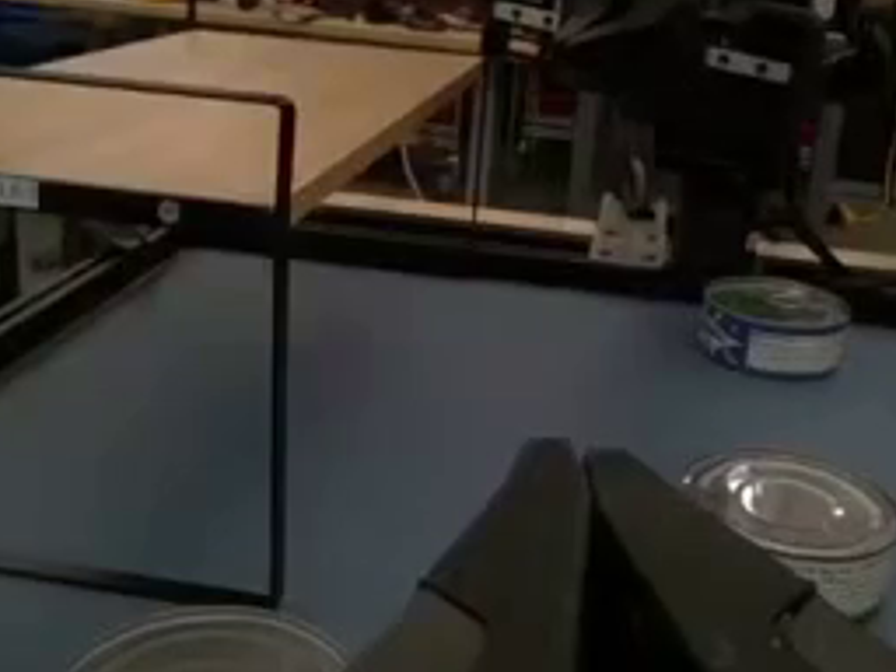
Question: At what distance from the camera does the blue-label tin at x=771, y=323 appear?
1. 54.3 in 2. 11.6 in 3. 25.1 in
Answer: 3

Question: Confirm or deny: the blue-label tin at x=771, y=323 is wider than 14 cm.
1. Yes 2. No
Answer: 2

